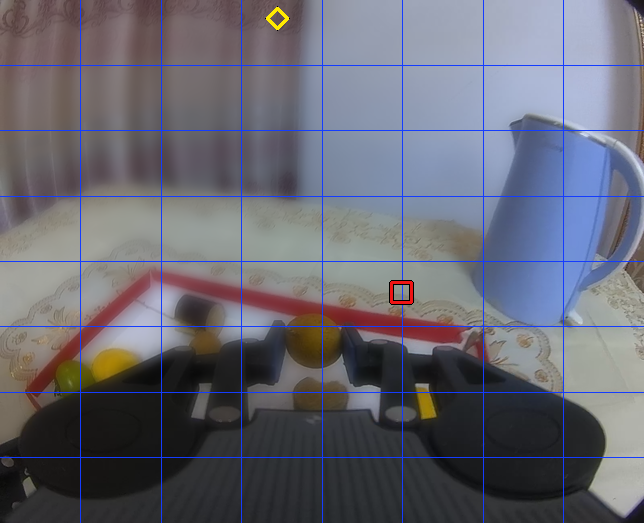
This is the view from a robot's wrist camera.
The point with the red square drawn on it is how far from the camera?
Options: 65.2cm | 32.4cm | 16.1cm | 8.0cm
32.4cm
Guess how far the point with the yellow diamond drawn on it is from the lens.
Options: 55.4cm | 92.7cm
92.7cm
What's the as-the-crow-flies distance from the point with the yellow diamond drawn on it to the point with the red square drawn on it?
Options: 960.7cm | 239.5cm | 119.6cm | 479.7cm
119.6cm
